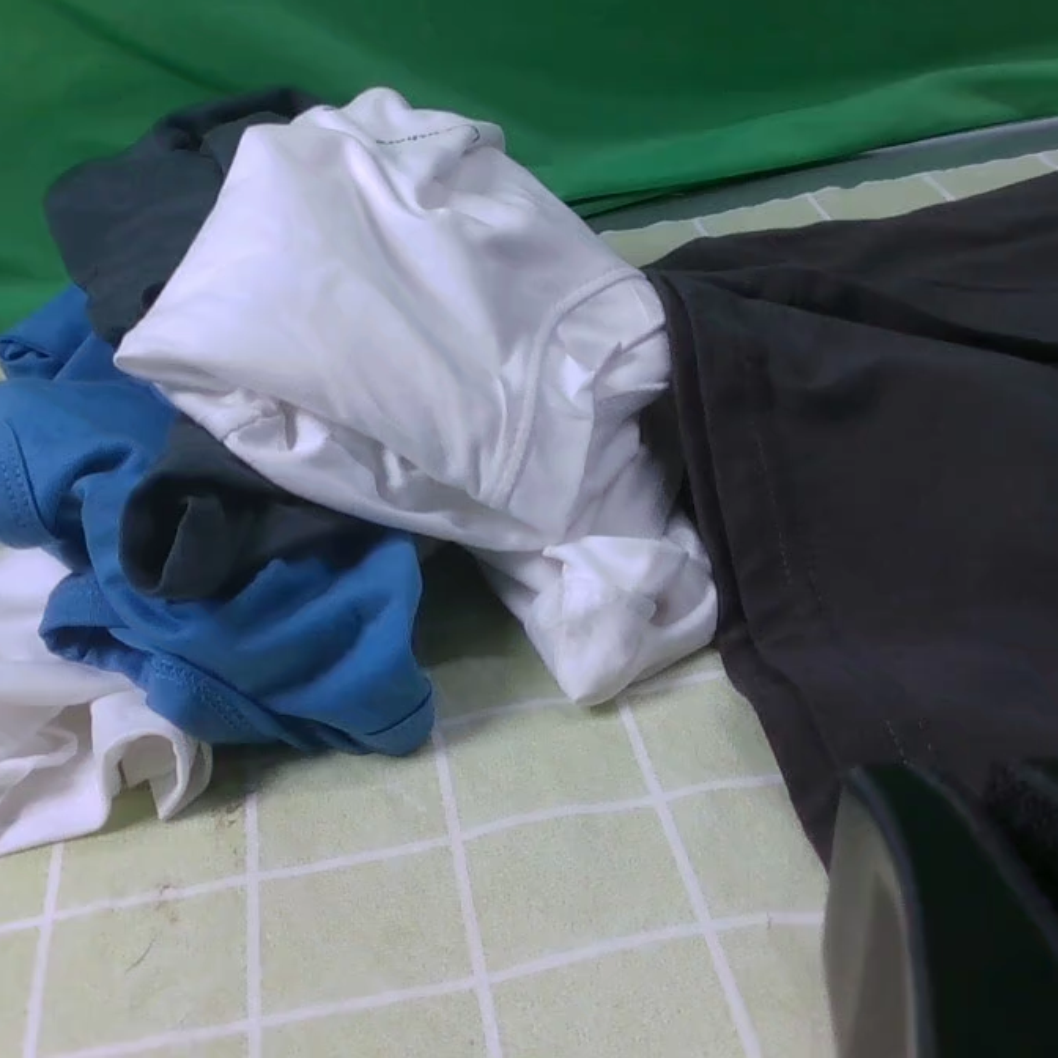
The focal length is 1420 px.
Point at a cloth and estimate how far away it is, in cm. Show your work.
Pixel: (397, 331)
Edge pixels: (224, 189), (687, 521)
Apparent size = √((687 − 224)² + (521 − 189)²) = 570 px
Actual size ≈ 15.8 cm
Distance from the camera = focal length × actual size ÷ apparent size = 1420 × 15.8 ÷ 570 = 39.4 cm
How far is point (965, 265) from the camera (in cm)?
48.8
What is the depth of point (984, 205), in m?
0.52
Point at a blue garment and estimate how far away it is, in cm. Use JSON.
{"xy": [271, 666], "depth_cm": 33.6}
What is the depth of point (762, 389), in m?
0.41
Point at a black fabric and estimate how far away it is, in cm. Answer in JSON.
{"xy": [208, 520], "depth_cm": 33.3}
